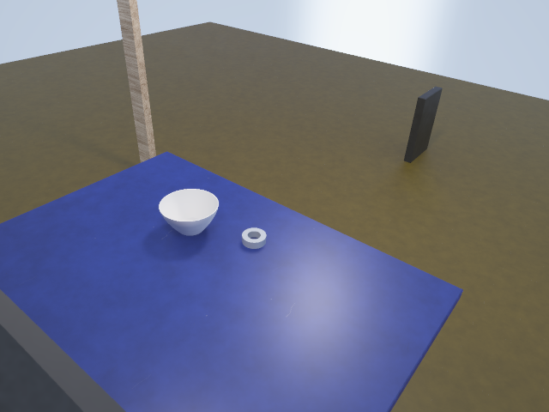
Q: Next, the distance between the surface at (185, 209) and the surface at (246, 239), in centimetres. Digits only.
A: 19.9
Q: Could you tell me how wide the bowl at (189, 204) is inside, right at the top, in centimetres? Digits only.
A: 14.1
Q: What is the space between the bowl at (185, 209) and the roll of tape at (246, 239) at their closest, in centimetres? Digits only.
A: 8.0
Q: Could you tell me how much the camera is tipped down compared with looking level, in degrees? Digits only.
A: 34
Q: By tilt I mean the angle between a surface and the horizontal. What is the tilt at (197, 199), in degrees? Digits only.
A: 64
